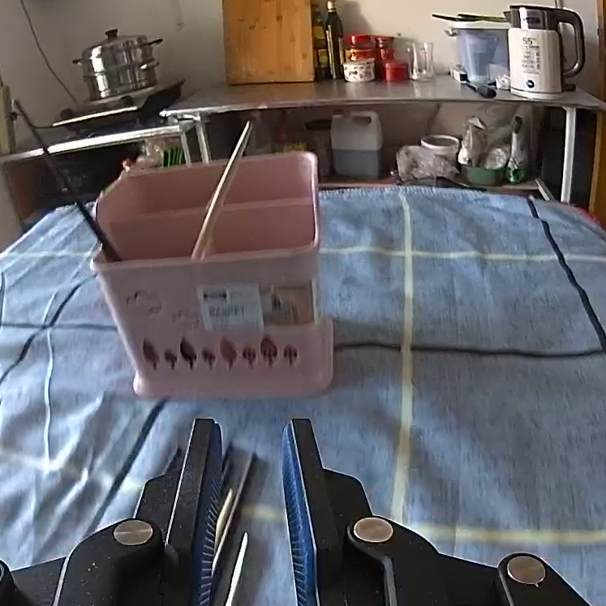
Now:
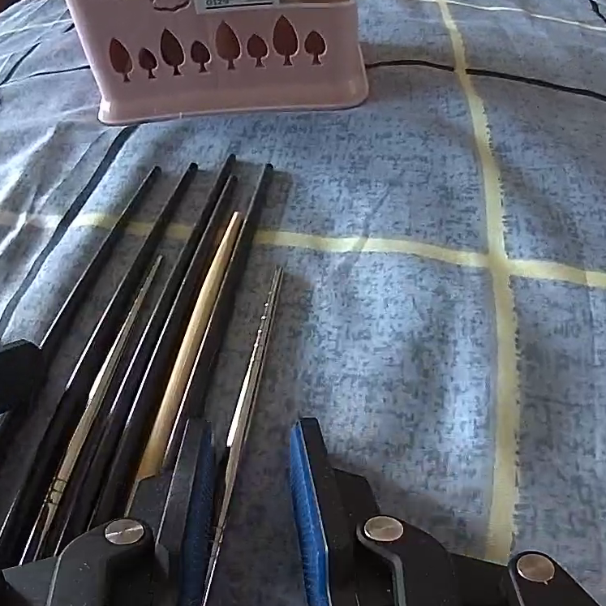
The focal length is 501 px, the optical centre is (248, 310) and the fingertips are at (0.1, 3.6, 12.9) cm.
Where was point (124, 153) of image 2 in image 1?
[155, 431]
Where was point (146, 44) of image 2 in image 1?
[169, 345]
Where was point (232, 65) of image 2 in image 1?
[231, 365]
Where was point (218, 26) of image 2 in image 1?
[221, 339]
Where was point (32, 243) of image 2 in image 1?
[94, 496]
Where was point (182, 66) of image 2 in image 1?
[196, 363]
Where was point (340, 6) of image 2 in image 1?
[307, 328]
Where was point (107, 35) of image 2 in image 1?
[141, 336]
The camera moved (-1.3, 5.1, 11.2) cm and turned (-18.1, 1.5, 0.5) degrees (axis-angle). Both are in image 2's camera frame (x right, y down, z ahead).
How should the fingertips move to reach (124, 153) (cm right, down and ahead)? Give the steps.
Same point in image 1: (155, 431)
Lens distortion: too large to triangulate
Estimated depth ≈ 22.2 cm
Right of the camera ≈ -5.8 cm
Down from the camera ≈ -7.4 cm
Offset = (right, down, depth) − fingertips = (-5.8, -7.4, 22.2) − (0.1, 3.6, 12.9) = (-5.9, -11.0, 9.3) cm
Would the fingertips close on that exact spot? no
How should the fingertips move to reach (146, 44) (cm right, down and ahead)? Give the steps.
Same point in image 1: (169, 345)
Lens distortion: too large to triangulate
Estimated depth ≈ 21.9 cm
Right of the camera ≈ -5.0 cm
Down from the camera ≈ -13.2 cm
Offset = (right, down, depth) − fingertips = (-5.0, -13.2, 21.9) − (0.1, 3.6, 12.9) = (-5.1, -16.8, 9.0) cm
Would the fingertips close on that exact spot? no
